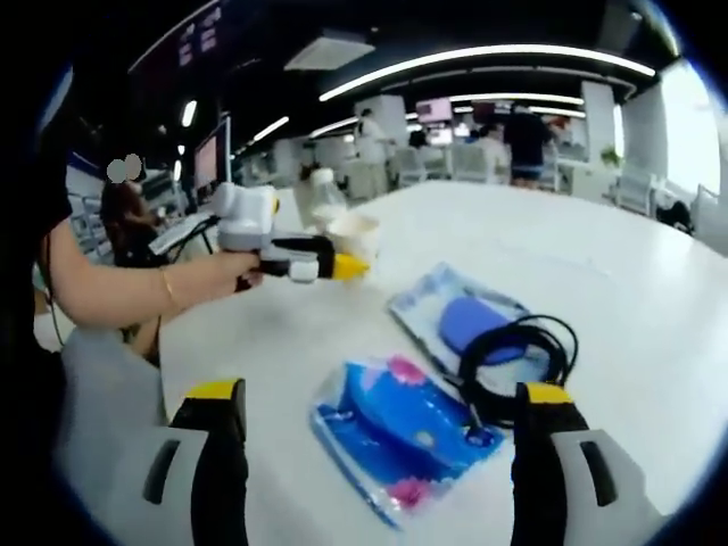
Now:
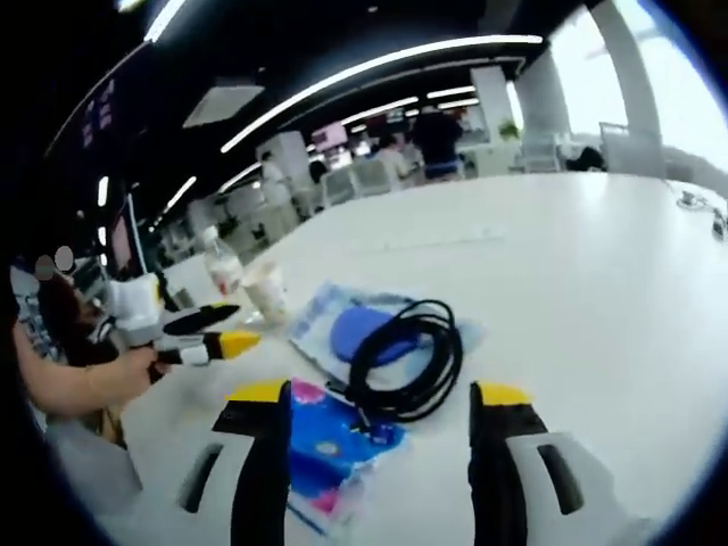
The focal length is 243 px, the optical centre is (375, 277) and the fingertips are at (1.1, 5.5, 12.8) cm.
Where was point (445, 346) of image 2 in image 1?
[558, 366]
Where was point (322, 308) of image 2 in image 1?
[433, 288]
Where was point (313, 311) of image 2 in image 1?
[424, 287]
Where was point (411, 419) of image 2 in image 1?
[509, 426]
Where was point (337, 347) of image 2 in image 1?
[446, 334]
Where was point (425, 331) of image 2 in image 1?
[536, 344]
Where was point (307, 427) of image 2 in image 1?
[407, 411]
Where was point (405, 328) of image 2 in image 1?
[520, 336]
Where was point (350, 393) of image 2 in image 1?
[465, 388]
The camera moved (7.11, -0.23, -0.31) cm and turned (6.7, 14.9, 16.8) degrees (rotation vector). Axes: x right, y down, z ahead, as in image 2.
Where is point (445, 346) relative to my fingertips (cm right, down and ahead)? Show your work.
In image 1: (558, 366)
Lens distortion: too large to triangulate
Depth ≈ 18.2 cm
Right of the camera ≈ 5.6 cm
Down from the camera ≈ 5.4 cm
From the fingertips = (right, down, depth) − fingertips = (5.6, 5.4, 18.2) − (1.1, 5.5, 12.8) = (4.5, -0.1, 5.4) cm
Would closing now pinch that exact spot? no
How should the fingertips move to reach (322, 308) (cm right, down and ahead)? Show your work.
In image 1: (433, 288)
Lens distortion: small
Without the rotation = (433, 288) rotated by (-6.7, -14.9, -16.8) degrees = (375, 308)
Parallax in x = 375 − 322 = 53 px
Pixels from centre = 375 − 375 = 0 px
Depth = (focal length × move right − pixels from centre × move ahead) / parallax = (243 × 7.11 − 0 × (-0.31)) / 53 = (1727.73 − 0) / 53 = 1727.73 / 53 = 32.6 cm
Right of the camera ≈ -7.3 cm
Down from the camera ≈ 4.2 cm
From the fingertips = (right, down, depth) − fingertips = (-7.3, 4.2, 32.6) − (1.1, 5.5, 12.8) = (-8.4, -1.3, 19.8) cm
Would closing now pinch that exact spot? no
